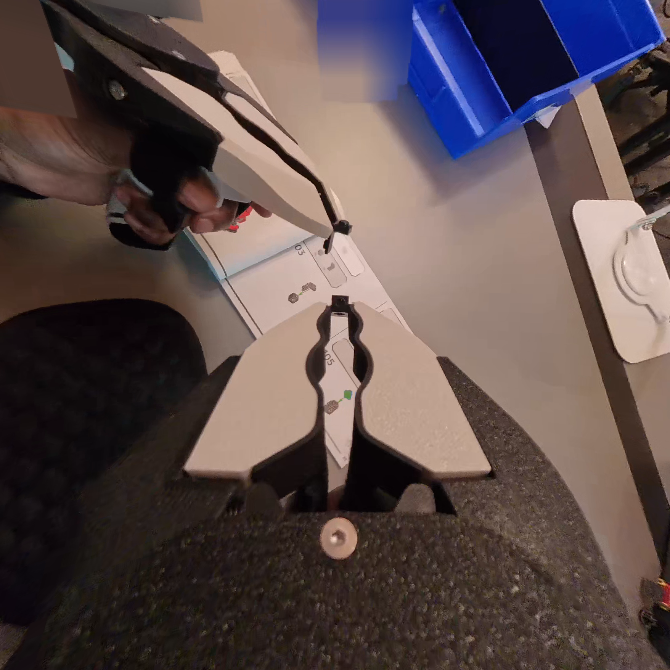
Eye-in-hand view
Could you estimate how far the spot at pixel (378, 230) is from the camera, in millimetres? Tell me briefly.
In camera coordinates, the spot at pixel (378, 230) has a depth of 304 millimetres.

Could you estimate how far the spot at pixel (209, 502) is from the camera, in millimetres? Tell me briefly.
In camera coordinates, the spot at pixel (209, 502) has a depth of 60 millimetres.

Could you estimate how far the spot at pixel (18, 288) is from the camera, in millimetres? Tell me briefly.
In camera coordinates, the spot at pixel (18, 288) has a depth of 211 millimetres.

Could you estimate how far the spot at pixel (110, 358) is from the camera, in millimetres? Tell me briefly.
In camera coordinates, the spot at pixel (110, 358) has a depth of 204 millimetres.

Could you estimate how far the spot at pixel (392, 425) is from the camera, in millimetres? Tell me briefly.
In camera coordinates, the spot at pixel (392, 425) has a depth of 74 millimetres.

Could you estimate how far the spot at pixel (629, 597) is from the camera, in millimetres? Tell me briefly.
In camera coordinates, the spot at pixel (629, 597) has a depth of 317 millimetres.

